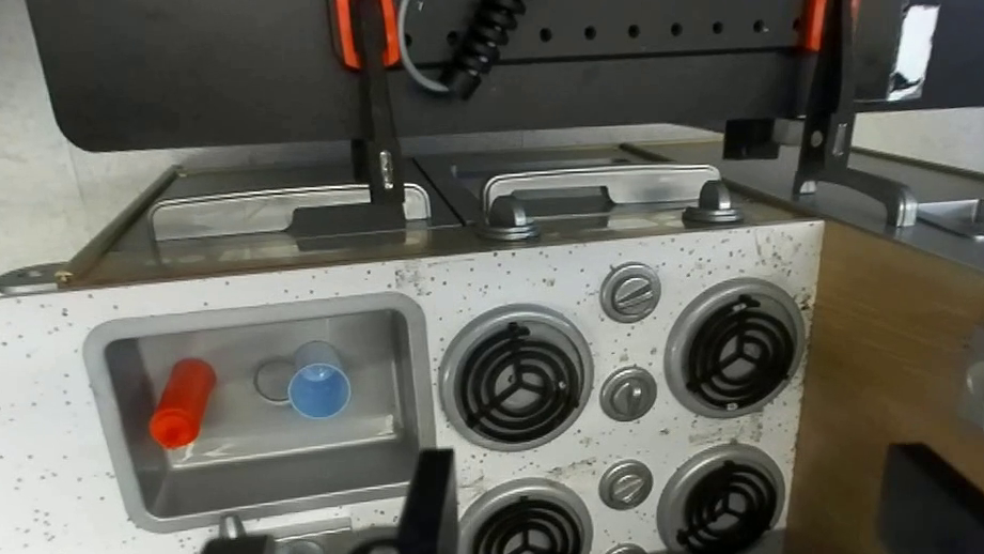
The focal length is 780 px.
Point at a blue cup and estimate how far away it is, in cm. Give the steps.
Location: (317, 391)
Endpoints: (291, 380), (348, 380)
Size in the image = 348 - 291 = 57 px
Physical size ≈ 4.4 cm
Depth = focal length * physical size / size in the image = 780 * 4.4 / 57 = 60.2 cm
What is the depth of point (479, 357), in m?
0.623
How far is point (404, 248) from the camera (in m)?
0.623
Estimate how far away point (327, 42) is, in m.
0.409
